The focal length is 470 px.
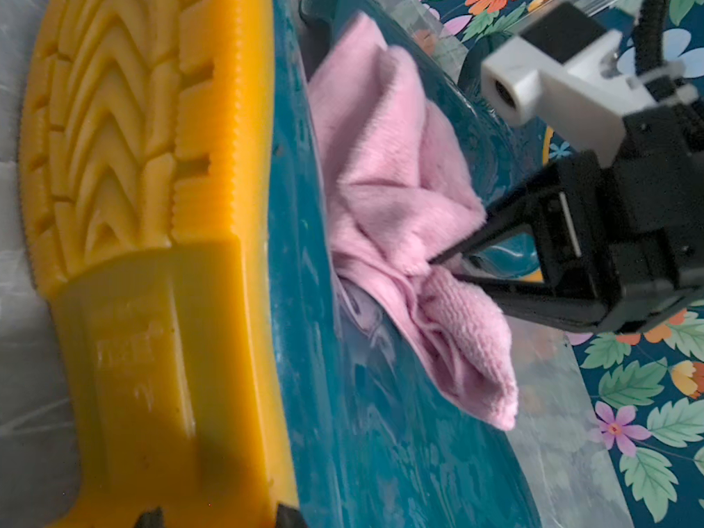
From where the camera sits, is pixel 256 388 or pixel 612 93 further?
pixel 612 93

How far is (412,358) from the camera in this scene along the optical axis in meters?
0.226

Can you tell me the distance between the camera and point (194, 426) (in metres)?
0.085

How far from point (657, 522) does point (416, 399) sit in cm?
53.4

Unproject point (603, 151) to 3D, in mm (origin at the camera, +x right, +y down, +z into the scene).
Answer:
(99, -44, 228)

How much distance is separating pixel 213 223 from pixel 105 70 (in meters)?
0.048

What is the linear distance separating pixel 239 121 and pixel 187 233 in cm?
2.2

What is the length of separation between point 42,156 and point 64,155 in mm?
12

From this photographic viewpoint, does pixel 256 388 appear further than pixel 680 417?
No

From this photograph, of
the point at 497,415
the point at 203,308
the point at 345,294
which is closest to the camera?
the point at 203,308

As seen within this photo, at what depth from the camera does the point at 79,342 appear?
0.303 ft

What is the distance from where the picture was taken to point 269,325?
3.61 inches

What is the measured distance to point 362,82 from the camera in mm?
234

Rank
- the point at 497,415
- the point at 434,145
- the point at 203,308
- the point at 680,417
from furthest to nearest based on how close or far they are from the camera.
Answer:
the point at 680,417
the point at 434,145
the point at 497,415
the point at 203,308

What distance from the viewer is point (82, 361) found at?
92 mm

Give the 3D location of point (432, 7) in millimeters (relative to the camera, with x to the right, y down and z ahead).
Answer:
(96, -315, 661)

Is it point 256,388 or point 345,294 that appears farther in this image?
point 345,294

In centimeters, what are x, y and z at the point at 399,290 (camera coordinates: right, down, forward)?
(1.8, 1.1, 21.5)

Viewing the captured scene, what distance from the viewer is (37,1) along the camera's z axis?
123 millimetres

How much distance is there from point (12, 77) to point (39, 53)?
10 millimetres

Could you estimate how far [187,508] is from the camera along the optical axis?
8.2 cm

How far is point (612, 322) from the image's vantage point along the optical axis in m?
0.213

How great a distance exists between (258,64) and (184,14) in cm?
1.9
